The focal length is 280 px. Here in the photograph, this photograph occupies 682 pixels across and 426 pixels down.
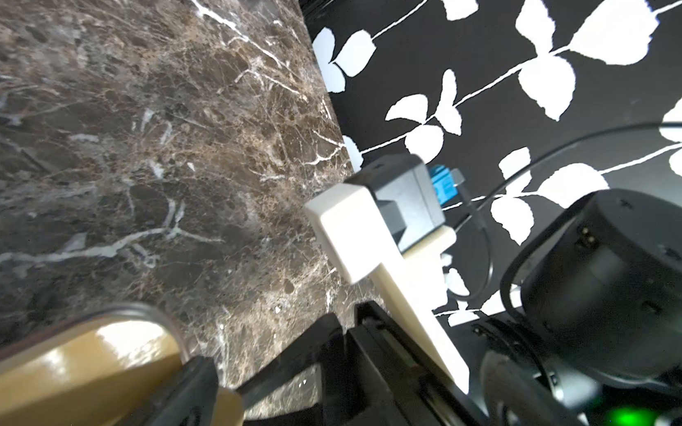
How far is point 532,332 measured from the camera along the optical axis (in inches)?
5.62

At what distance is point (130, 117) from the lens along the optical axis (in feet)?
0.726

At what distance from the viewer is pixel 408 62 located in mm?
571

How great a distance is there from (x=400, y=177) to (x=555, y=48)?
1.857ft

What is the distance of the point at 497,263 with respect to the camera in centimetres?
57.4

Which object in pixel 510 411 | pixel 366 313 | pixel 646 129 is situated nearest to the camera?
pixel 510 411

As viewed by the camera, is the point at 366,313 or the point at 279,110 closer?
the point at 366,313

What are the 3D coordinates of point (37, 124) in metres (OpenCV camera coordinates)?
(-0.187, -0.051, 0.173)

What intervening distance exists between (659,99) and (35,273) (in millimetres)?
747

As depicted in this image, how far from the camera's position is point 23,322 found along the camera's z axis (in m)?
0.147

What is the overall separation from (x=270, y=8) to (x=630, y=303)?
55.4 cm

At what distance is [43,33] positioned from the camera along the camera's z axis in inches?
7.41

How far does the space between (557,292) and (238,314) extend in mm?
238

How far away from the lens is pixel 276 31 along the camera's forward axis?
0.459 m

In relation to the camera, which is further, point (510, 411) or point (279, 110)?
point (279, 110)

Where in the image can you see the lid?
[66, 382]

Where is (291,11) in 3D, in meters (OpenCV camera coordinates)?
(-0.095, -0.364, 0.533)

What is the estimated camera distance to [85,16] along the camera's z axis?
0.700 ft
